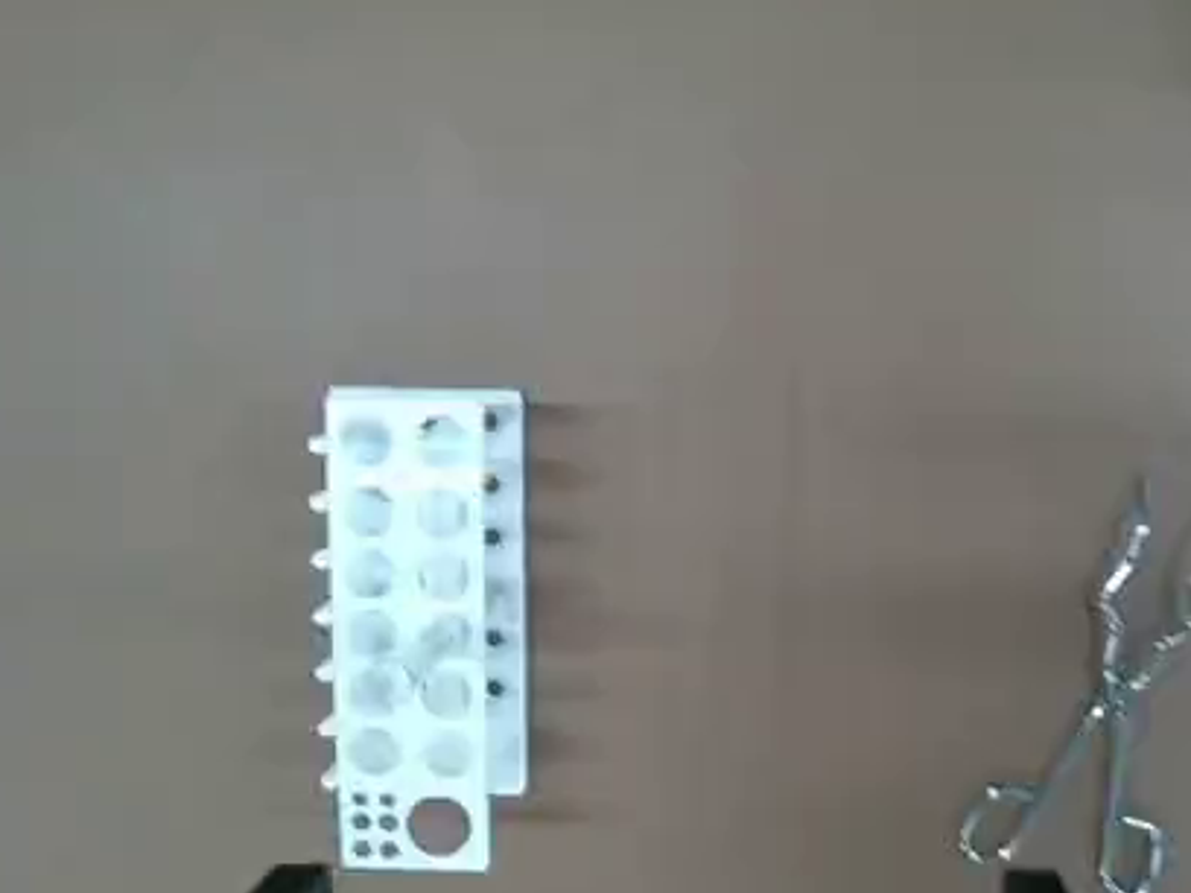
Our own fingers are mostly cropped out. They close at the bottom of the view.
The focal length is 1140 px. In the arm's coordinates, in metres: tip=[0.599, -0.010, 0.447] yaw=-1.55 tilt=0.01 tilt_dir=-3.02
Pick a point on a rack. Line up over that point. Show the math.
Rack: at (418, 631)
Where the gripper would land: (732, 497)
Gap right in the image ≈ -0.142 m
Gap up in the image ≈ -0.050 m
Image right, in the arm's axes = (cos(yaw), sin(yaw)) = (cos(-1.55), sin(-1.55)) = (0.021, -1.000)
Image up, in the arm's axes = (-sin(yaw), cos(yaw)) = (1.000, 0.021)
Move = gap right × image right + gap up × image up = -0.142 × (0.021, -1.000) + (-0.050) × (1.000, 0.021) = (-0.053, 0.141) m
New position = tip + move = (0.599, -0.010) + (-0.053, 0.141) = (0.546, 0.131) m
Length of the move = √((-0.053)² + 0.141²) = 0.151 m
Already lined up (within 0.02 m)? 0.151 ≥ 0.02, so no
